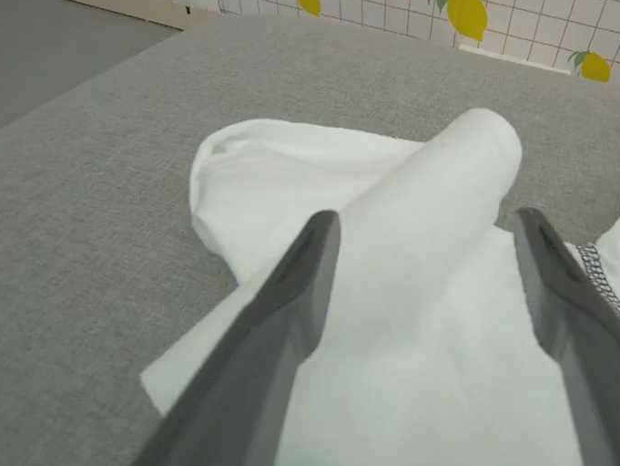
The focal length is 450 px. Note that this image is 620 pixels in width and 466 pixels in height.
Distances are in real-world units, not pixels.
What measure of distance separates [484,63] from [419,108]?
0.10m

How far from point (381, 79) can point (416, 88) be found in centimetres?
2.7

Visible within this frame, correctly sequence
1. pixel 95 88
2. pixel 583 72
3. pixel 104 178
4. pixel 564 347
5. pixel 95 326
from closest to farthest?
1. pixel 564 347
2. pixel 95 326
3. pixel 104 178
4. pixel 95 88
5. pixel 583 72

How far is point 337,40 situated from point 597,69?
610 millimetres

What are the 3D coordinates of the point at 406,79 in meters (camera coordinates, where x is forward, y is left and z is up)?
(0.296, -0.065, 0.106)

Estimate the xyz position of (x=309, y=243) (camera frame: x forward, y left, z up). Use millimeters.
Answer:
(103, 0, -2)

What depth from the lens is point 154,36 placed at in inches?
45.54

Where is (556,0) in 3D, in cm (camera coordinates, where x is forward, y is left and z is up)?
(66.6, -41.4, 39.8)

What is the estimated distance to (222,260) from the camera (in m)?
0.20

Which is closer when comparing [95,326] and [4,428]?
[4,428]

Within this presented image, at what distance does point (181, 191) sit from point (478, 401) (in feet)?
0.55

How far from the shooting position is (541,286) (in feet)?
0.28

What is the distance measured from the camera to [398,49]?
0.34m

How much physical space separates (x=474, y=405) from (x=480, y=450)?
0.54 inches

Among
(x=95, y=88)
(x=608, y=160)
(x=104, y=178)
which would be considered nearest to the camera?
(x=608, y=160)

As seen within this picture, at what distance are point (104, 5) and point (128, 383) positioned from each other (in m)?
1.34

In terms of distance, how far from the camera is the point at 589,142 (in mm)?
231

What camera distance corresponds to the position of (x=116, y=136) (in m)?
0.28

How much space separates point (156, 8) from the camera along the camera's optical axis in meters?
1.15

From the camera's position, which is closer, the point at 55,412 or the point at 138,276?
the point at 55,412

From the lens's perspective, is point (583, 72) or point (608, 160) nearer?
point (608, 160)

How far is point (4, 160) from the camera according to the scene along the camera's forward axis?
276mm

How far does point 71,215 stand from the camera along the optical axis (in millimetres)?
237
